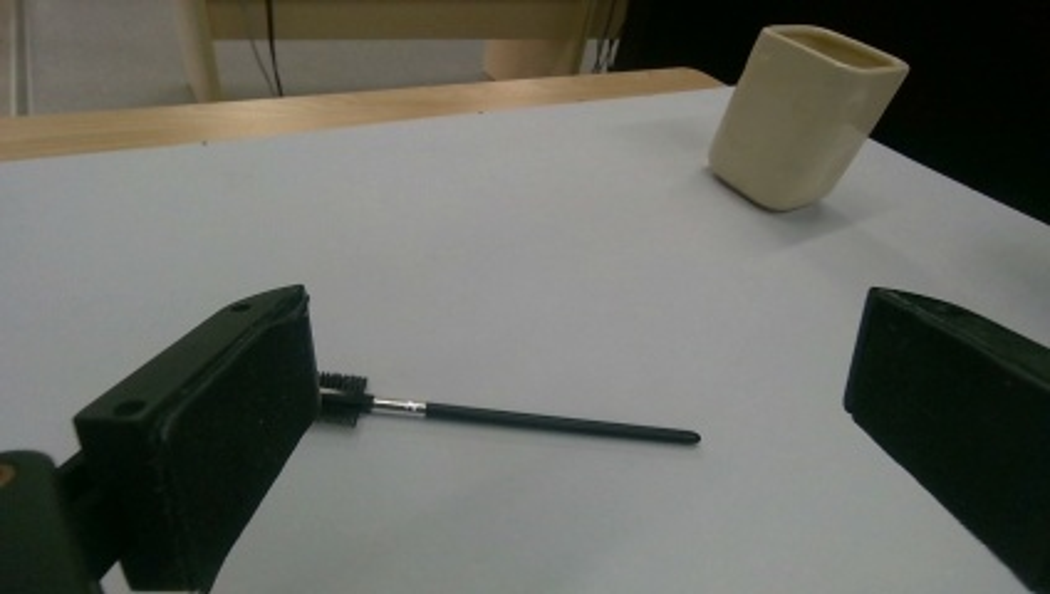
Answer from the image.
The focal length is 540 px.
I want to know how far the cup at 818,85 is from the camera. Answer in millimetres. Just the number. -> 339
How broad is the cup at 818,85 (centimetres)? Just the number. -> 9.7
